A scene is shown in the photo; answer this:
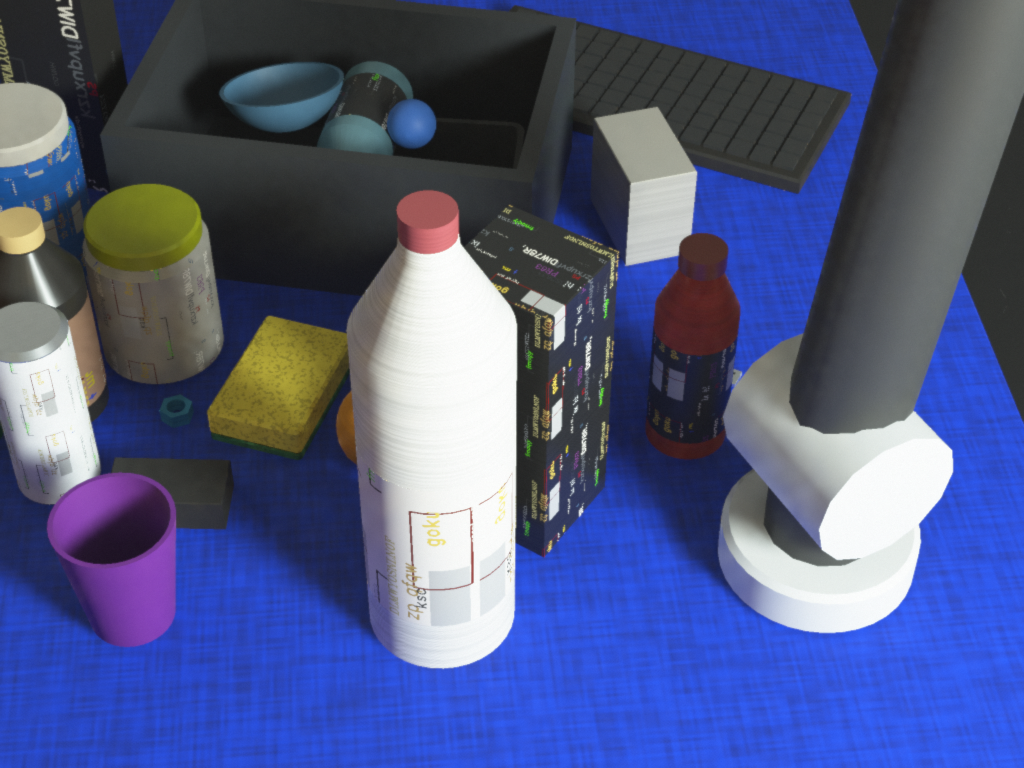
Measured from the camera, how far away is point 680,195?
1298 millimetres

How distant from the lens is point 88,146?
1.362 meters

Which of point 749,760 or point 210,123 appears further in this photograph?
point 210,123

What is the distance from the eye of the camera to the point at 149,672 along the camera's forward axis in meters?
1.068

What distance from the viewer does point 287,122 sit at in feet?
4.269

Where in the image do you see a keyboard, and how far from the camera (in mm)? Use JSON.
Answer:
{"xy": [707, 104], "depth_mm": 1446}

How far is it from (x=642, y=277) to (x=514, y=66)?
194 millimetres

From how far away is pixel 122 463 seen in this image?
1.154 metres

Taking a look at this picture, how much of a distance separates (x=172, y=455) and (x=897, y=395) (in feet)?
1.575

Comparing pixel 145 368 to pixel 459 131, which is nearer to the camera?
pixel 145 368

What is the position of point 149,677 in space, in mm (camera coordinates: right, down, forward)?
(-213, 172, 1066)

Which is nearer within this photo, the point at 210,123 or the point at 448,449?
the point at 448,449

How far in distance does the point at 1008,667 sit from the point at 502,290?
376 millimetres

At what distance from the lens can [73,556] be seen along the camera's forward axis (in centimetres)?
106.7

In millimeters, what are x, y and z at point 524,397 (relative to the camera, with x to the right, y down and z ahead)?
(7, 8, 1045)

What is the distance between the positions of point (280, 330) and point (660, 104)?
1.284 ft

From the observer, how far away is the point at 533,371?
1.026 m

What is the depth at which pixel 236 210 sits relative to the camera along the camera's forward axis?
4.166 ft

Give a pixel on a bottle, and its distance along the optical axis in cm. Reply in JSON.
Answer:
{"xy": [435, 443], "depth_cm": 93.7}
